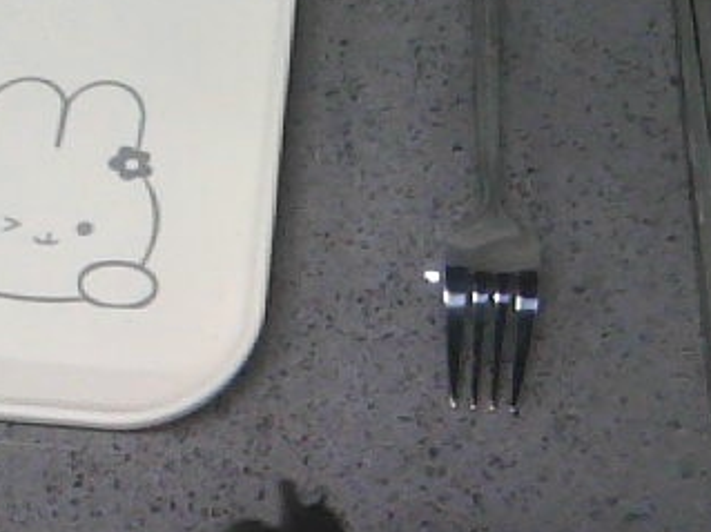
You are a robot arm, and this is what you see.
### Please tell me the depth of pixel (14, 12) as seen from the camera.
Looks like 31.9 cm.

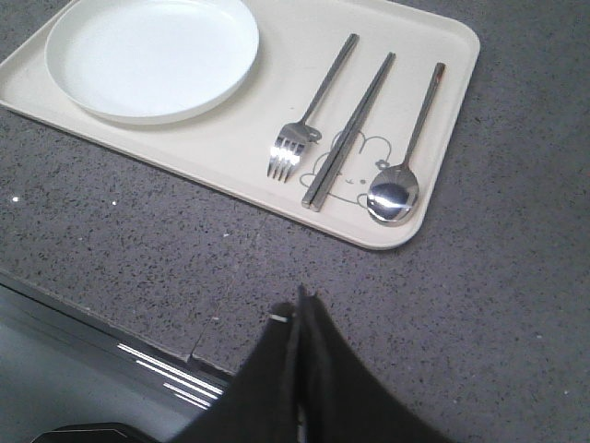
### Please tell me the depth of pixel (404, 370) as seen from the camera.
Looks like 28.1 cm.

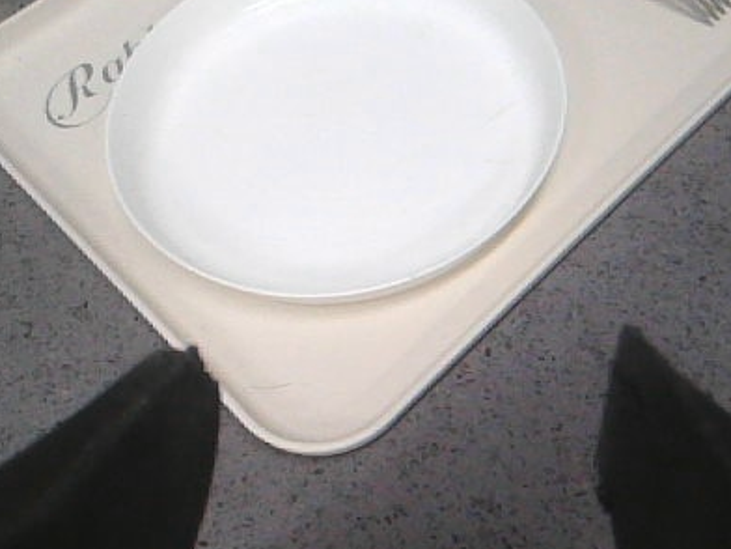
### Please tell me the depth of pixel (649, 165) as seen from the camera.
Looks like 34.5 cm.

